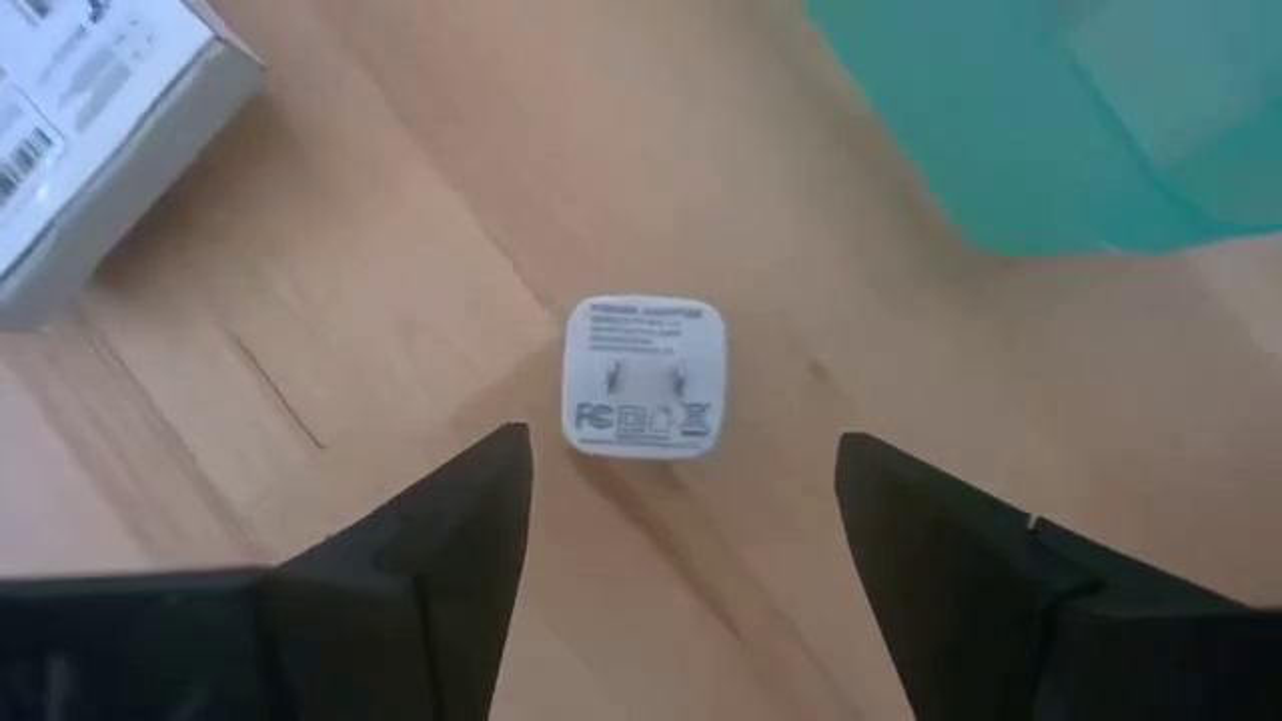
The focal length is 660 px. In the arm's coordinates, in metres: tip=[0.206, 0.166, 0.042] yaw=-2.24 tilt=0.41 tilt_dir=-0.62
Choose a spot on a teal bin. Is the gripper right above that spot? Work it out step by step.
Teal bin: at (1078, 113)
Spot straight below the gripper: (695, 459)
Offset right in the picture ≈ 0.070 m
Offset up in the picture ≈ 0.064 m
Picture right, in the arm's axes = (cos(yaw), sin(yaw)) = (cos(-2.24), sin(-2.24)) = (-0.620, -0.784)
Picture up, in the arm's axes = (-sin(yaw), cos(yaw)) = (0.784, -0.620)
Move = offset right · picture right + offset up · picture up = 0.070 · (-0.620, -0.784) + 0.064 · (0.784, -0.620) = (0.007, -0.095) m
Goal = tip + move = (0.206, 0.166) + (0.007, -0.095) = (0.213, 0.071) m
Distance to move = √(0.007² + (-0.095)²) = 0.095 m
Lined up (within 0.02 m)? 0.095 ≥ 0.02, so no
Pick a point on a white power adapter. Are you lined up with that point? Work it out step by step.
White power adapter: at (644, 381)
Spot straight below the gripper: (695, 459)
Offset right in the picture ≈ -0.011 m
Offset up in the picture ≈ 0.016 m
Picture right, in the arm's axes = (cos(yaw), sin(yaw)) = (cos(-2.24), sin(-2.24)) = (-0.620, -0.784)
Picture up, in the arm's axes = (-sin(yaw), cos(yaw)) = (0.784, -0.620)
Move = offset right · picture right + offset up · picture up = -0.011 · (-0.620, -0.784) + 0.016 · (0.784, -0.620) = (0.019, -0.001) m
Goal = tip + move = (0.206, 0.166) + (0.019, -0.001) = (0.225, 0.165) m
Distance to move = √(0.019² + (-0.001)²) = 0.019 m
Lined up (within 0.02 m)? 0.019 < 0.02, so yes
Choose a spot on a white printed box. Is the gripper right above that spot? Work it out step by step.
White printed box: at (131, 77)
Spot straight below the gripper: (695, 459)
Offset right in the picture ≈ -0.119 m
Offset up in the picture ≈ 0.080 m
Picture right, in the arm's axes = (cos(yaw), sin(yaw)) = (cos(-2.24), sin(-2.24)) = (-0.620, -0.784)
Picture up, in the arm's axes = (-sin(yaw), cos(yaw)) = (0.784, -0.620)
Move = offset right · picture right + offset up · picture up = -0.119 · (-0.620, -0.784) + 0.080 · (0.784, -0.620) = (0.137, 0.044) m
Goal = tip + move = (0.206, 0.166) + (0.137, 0.044) = (0.343, 0.210) m
Distance to move = √(0.137² + 0.044²) = 0.144 m
Lined up (within 0.02 m)? 0.144 ≥ 0.02, so no
